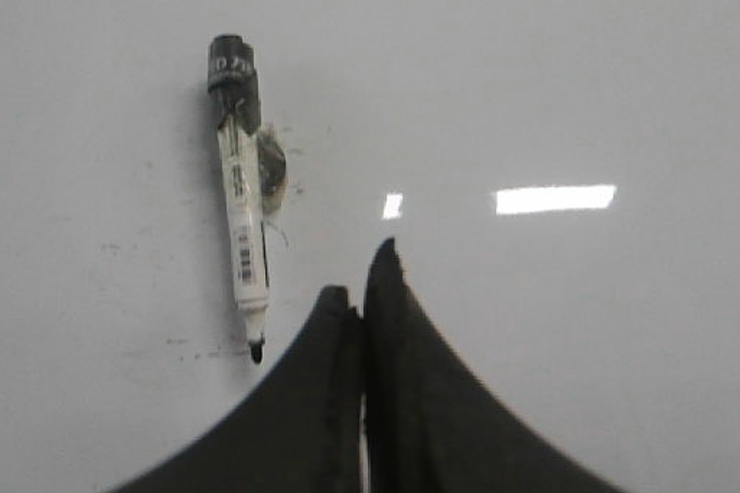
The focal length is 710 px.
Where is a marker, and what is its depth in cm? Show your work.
Position in the image: (231, 77)
Opposite edges: (227, 35), (260, 360)
Span in pixels = sqrt((260 - 227)^2 + (360 - 35)^2) = 327 px
Actual span ≈ 14.0 cm
Depth = focal length * actual span / span in pixels = 710 * 14.0 / 327 = 30.4 cm
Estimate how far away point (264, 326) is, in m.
0.315
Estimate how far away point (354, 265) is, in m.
0.323
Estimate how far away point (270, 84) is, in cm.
33.4
